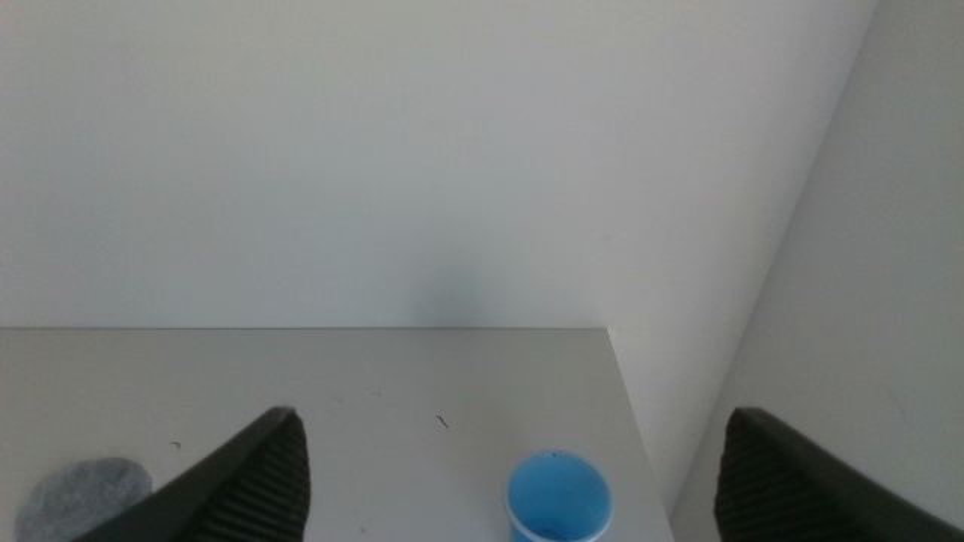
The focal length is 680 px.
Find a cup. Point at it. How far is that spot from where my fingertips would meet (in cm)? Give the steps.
Where the fingertips would meet: at (514, 458), depth ~ 11.9 cm
Cup: at (558, 491), depth ~ 47.2 cm
Ahead = object depth - fingertip depth = 47.2 - 11.9 = 35.3 cm
Right of the fingertips ~ 5.2 cm
Down from the fingertips ~ 11.8 cm
Total distance = sqrt(ahead**2 + right**2 + down**2) = sqrt(35.3**2 + 5.2**2 + 11.8**2) = 37.6 cm
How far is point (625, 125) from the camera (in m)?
0.54
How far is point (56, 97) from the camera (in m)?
0.51
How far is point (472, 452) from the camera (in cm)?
55.5
